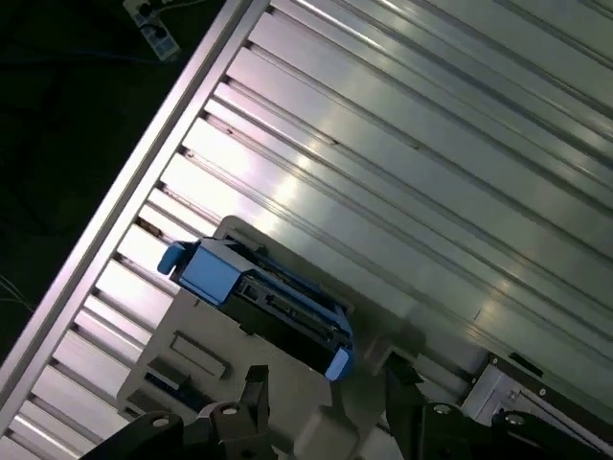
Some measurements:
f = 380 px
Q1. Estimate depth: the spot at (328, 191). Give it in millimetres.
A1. ~361 mm

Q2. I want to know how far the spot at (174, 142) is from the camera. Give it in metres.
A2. ~0.365 m

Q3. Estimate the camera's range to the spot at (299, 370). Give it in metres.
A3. ~0.347 m

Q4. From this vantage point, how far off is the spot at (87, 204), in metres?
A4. ~1.196 m

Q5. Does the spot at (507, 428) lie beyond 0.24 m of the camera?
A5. No

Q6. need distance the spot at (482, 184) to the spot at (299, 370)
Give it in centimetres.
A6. ~24.2 cm

